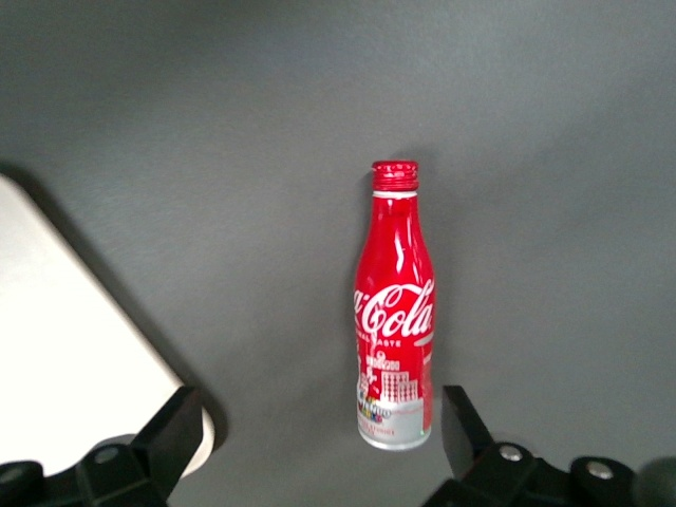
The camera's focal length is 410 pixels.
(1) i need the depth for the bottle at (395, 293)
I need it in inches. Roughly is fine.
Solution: The bottle at (395, 293) sits about 9 in away.
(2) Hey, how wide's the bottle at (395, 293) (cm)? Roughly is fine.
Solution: Looks like 5 cm.
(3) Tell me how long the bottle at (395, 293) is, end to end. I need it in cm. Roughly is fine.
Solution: I'd put the bottle at (395, 293) at 18 cm.
